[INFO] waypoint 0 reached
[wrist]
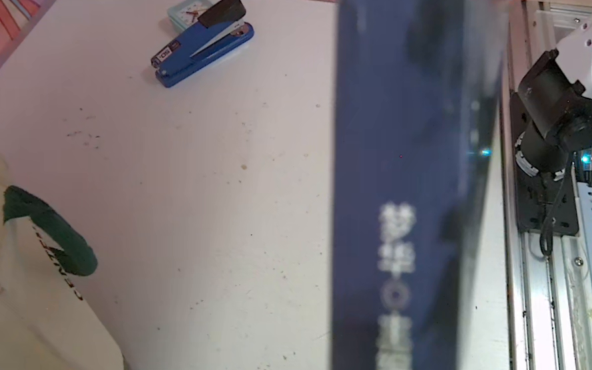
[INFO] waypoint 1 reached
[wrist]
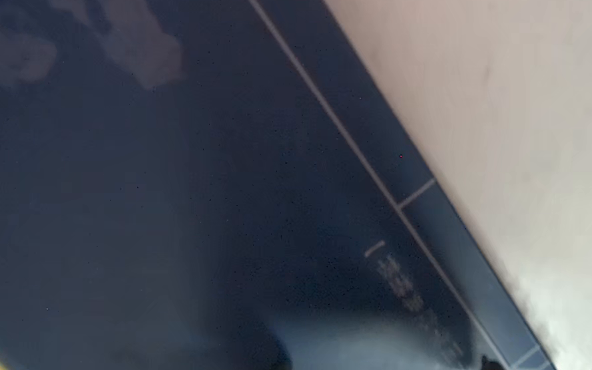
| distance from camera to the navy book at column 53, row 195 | 3.4in. |
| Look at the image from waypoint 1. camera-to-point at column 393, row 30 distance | 3.3in. |
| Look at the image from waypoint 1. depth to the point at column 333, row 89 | 3.3in. |
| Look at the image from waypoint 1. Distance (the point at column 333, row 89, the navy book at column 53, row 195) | 2.0in. |
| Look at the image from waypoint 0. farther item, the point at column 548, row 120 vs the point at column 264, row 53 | The point at column 264, row 53. |
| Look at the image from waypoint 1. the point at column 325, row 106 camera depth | 3.3in. |
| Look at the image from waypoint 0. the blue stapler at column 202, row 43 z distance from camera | 25.2in. |
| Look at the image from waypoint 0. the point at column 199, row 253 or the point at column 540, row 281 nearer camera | The point at column 540, row 281. |
